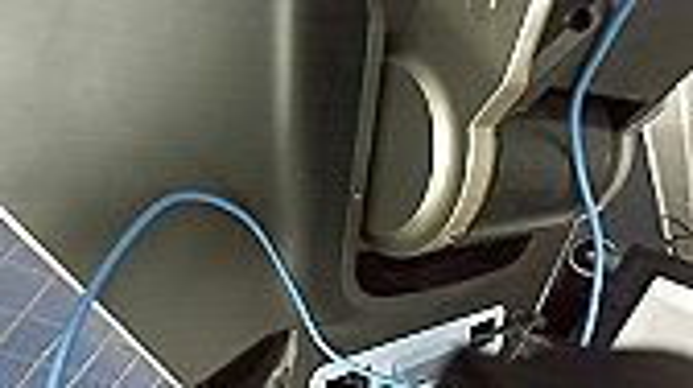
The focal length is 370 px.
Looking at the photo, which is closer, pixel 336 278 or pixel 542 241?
pixel 336 278

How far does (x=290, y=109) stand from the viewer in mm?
215

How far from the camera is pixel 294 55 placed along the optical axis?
0.210 m

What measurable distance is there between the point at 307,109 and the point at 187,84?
0.065 metres

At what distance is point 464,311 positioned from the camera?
0.343 metres

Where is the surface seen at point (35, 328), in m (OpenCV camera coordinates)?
(-0.381, 0.154, 0.457)

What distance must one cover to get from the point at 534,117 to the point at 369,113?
0.085 metres

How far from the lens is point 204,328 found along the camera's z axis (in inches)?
8.41

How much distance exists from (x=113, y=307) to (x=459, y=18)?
218mm

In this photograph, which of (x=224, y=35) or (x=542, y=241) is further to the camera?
(x=542, y=241)

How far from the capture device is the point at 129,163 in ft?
0.591

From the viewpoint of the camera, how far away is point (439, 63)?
179 millimetres

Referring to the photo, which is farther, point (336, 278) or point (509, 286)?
point (509, 286)

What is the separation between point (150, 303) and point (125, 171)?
7.0 centimetres

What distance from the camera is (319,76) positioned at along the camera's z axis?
20.9 cm

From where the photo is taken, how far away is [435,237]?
0.626 feet

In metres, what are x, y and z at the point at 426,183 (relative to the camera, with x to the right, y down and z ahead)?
(0.042, -0.010, 0.182)
